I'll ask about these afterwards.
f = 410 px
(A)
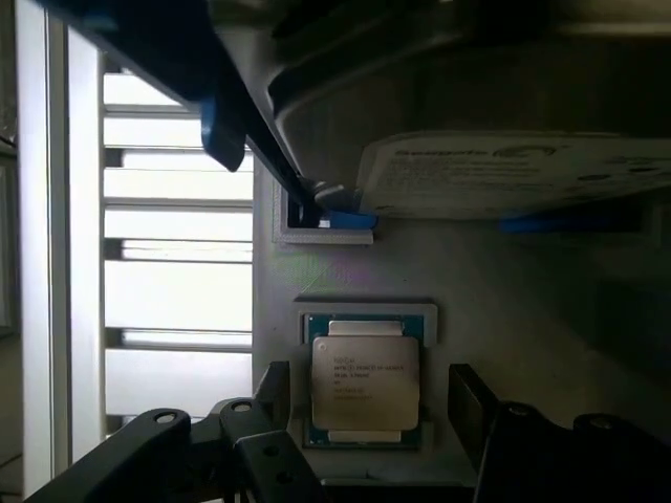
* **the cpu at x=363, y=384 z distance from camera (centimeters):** 15.8
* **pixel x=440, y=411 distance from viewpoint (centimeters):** 17.3
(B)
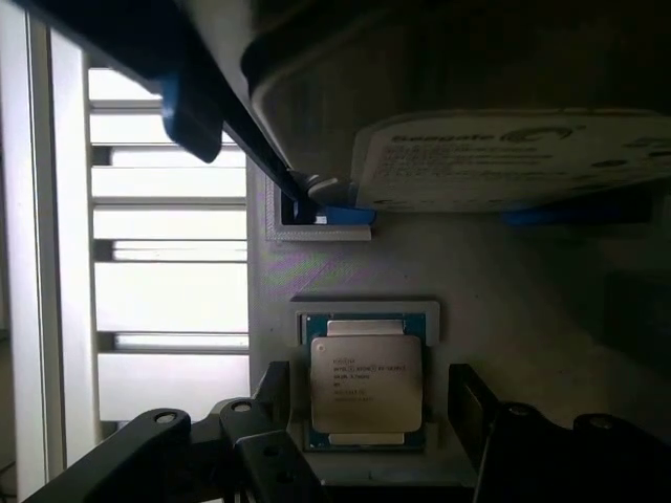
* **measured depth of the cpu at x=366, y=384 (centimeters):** 15.3
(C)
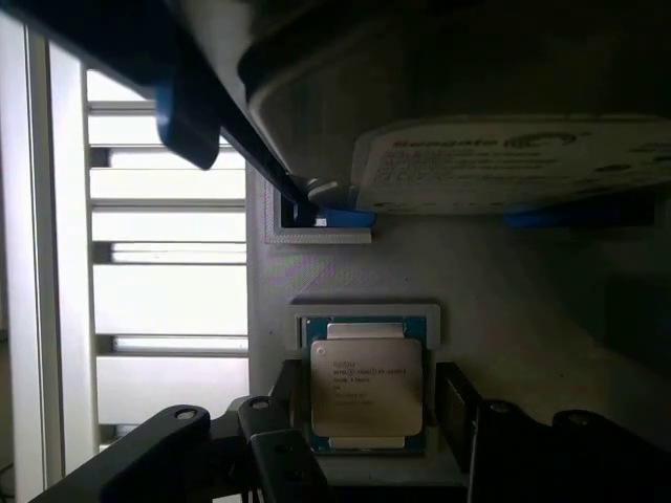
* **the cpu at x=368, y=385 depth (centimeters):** 15.1
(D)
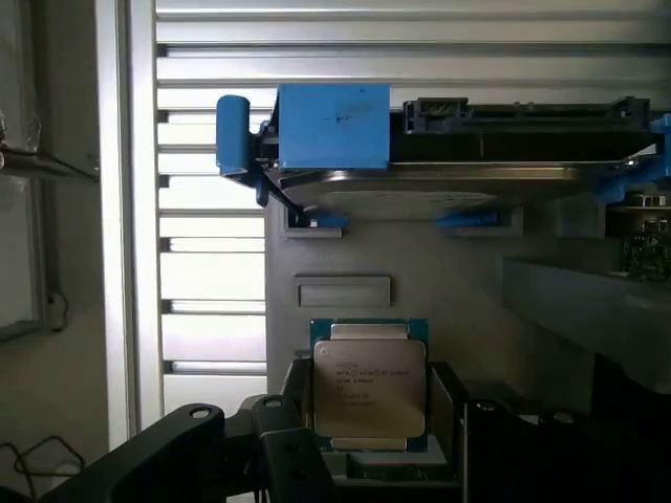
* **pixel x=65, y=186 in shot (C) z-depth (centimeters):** 17.2
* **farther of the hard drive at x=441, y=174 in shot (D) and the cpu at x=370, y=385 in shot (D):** cpu
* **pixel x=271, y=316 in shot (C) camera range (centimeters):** 16.6
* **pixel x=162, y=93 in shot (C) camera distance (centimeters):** 3.4
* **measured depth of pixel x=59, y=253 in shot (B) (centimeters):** 17.6
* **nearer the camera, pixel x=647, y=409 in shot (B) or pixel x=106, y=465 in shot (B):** pixel x=106, y=465 in shot (B)
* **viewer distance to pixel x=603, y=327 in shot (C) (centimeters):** 16.3
